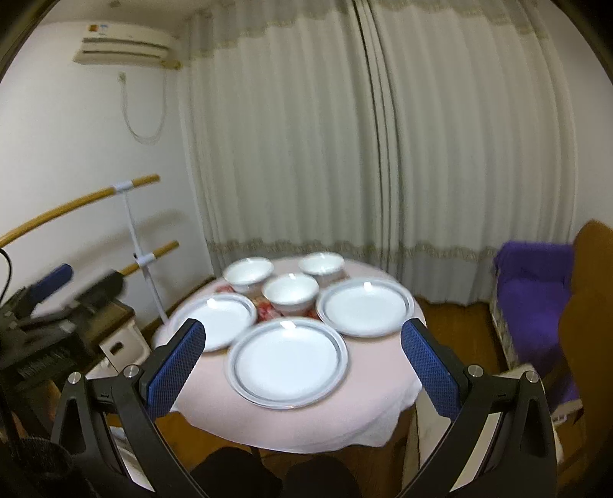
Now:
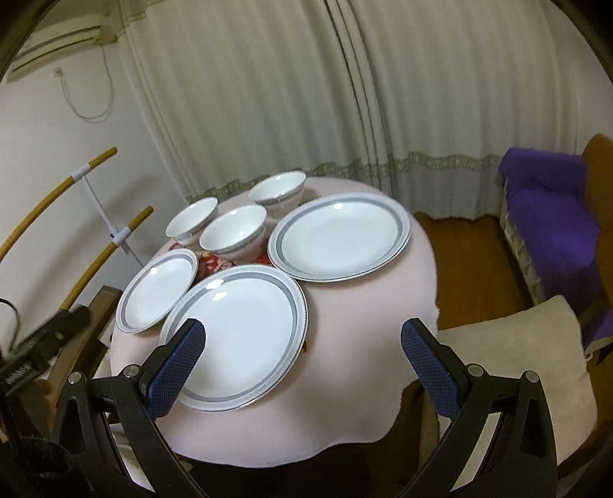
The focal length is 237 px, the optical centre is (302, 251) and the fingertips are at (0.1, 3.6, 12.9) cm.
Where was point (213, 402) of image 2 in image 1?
[273, 404]
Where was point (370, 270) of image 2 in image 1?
[386, 333]
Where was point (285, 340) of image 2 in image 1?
[328, 372]
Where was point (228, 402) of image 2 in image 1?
[283, 403]
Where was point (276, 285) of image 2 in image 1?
[324, 335]
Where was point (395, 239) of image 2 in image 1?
[403, 315]
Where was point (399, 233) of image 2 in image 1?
[406, 311]
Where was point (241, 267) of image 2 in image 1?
[296, 319]
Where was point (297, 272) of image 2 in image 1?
[340, 328]
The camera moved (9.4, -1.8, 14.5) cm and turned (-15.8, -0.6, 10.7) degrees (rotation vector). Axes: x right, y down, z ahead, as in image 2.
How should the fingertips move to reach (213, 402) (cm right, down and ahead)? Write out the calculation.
In image 1: (273, 404)
Lens distortion: too large to triangulate
Depth by eye ≈ 19.8 cm
Right of the camera ≈ -9.3 cm
Down from the camera ≈ 15.9 cm
From the fingertips = (right, down, depth) − fingertips = (-9.3, 15.9, 19.8) − (0.1, 3.6, 12.9) = (-9.4, 12.3, 6.9) cm
Would the fingertips close on that exact spot? no
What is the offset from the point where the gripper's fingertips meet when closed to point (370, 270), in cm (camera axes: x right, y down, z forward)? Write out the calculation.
In image 1: (386, 333)
Lens distortion: too large to triangulate
Depth by eye ≈ 27.5 cm
Right of the camera ≈ 8.1 cm
Down from the camera ≈ 2.3 cm
From the fingertips = (right, down, depth) − fingertips = (8.1, 2.3, 27.5) − (0.1, 3.6, 12.9) = (8.0, -1.3, 14.6) cm
Would the fingertips close on that exact spot? no
